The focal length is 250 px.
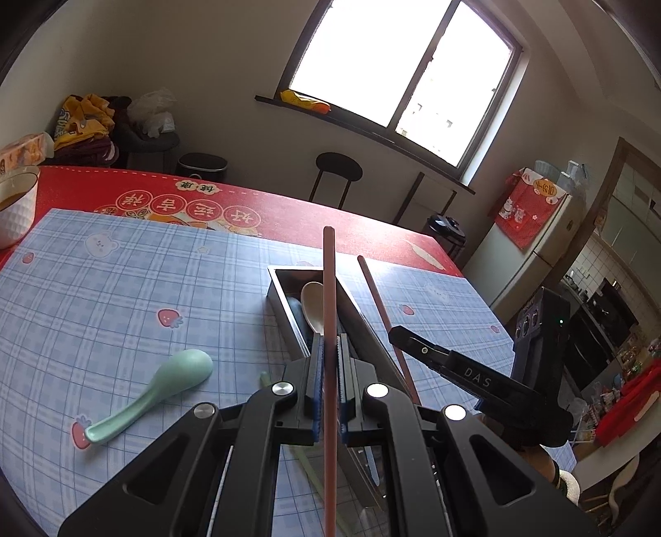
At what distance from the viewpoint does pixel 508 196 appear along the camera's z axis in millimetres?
1519

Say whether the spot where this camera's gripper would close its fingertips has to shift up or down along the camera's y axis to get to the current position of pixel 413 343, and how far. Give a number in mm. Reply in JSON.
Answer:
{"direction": "down", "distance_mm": 23}

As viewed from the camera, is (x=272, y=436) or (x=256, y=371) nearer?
(x=272, y=436)

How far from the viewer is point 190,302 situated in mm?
260

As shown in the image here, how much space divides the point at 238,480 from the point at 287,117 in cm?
129.5

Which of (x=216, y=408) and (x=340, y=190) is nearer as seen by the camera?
(x=216, y=408)

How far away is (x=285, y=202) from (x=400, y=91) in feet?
3.999

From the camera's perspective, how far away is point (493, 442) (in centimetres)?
4.9

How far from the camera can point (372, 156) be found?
128.4cm

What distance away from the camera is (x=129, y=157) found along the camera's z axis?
708 millimetres

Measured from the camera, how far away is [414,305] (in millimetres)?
435

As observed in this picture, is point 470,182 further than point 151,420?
Yes

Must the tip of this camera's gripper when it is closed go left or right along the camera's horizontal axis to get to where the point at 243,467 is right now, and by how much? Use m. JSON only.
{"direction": "left", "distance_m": 0.020}

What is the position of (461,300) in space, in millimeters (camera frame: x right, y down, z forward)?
(307, 60, 529)

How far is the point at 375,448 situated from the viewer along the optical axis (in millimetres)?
205

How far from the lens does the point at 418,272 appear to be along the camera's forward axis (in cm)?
54.8

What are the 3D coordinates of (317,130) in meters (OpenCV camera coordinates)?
(-0.053, -0.719, 1.123)

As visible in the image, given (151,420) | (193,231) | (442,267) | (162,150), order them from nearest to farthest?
(151,420), (193,231), (442,267), (162,150)

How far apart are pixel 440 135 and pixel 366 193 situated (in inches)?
28.23

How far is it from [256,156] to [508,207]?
1745mm

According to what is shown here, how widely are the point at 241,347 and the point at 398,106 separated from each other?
1545 mm

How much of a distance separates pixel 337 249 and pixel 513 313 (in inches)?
76.44

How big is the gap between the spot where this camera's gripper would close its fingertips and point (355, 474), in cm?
12.9

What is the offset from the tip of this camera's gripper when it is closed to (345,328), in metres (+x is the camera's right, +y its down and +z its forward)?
(0.022, 0.033, 0.185)

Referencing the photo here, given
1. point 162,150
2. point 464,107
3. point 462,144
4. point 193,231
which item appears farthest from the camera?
point 462,144

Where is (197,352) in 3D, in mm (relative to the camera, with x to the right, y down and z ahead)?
(-123, 74, 209)

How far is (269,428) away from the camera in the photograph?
6.2 cm
